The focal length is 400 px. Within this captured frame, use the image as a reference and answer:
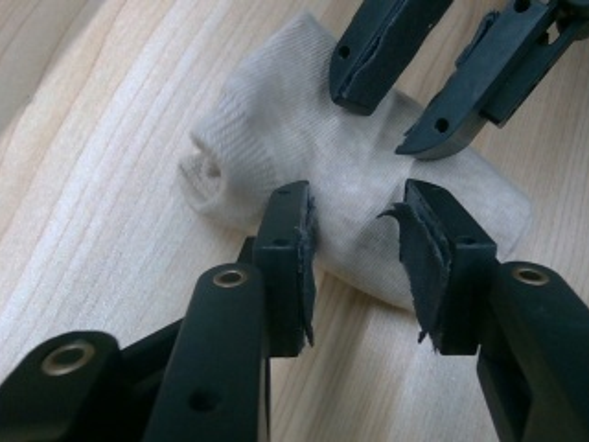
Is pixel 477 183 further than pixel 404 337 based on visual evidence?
No

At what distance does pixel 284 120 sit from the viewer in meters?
0.088

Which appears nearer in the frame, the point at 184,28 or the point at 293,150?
the point at 293,150

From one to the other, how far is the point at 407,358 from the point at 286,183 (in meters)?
0.067

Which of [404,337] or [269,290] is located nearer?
[269,290]

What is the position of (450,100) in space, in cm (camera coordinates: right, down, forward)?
(3.7, -2.9, 9.2)

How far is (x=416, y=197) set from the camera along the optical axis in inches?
3.14

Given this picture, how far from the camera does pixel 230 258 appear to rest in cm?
12.8

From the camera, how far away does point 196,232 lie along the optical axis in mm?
131

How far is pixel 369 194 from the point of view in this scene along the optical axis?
92 mm

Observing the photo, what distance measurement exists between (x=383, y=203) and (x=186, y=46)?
0.105m

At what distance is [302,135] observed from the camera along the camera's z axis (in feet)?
0.298

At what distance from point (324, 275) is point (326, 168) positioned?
4.5cm

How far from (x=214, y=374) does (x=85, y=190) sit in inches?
4.32

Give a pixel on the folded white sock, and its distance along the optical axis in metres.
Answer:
(345, 175), 0.093 metres

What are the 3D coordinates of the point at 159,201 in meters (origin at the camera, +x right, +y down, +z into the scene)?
(-0.044, -0.006, 0.134)

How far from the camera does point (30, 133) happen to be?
0.141 m

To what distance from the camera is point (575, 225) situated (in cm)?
13.1
